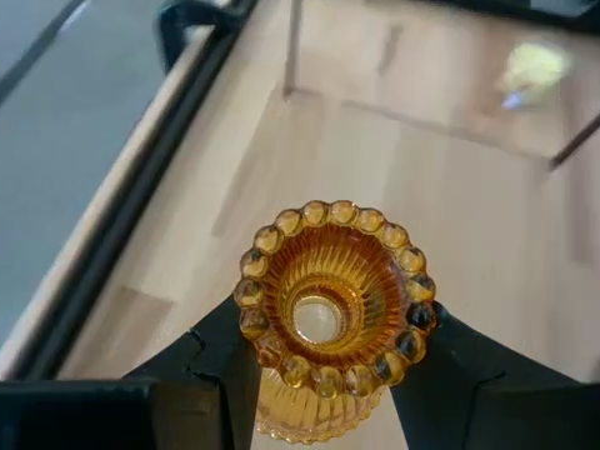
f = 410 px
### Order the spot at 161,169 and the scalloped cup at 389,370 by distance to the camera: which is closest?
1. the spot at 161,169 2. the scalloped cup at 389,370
2. the scalloped cup at 389,370

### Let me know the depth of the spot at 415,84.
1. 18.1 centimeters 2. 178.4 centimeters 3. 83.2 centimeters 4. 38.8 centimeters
4. 38.8 centimeters

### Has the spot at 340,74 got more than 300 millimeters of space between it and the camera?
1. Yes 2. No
1. Yes

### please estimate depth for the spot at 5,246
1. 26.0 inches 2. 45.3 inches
2. 45.3 inches

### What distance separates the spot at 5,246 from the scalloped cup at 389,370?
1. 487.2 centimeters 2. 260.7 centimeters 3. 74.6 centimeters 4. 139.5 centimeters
4. 139.5 centimeters

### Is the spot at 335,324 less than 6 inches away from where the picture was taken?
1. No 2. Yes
2. Yes

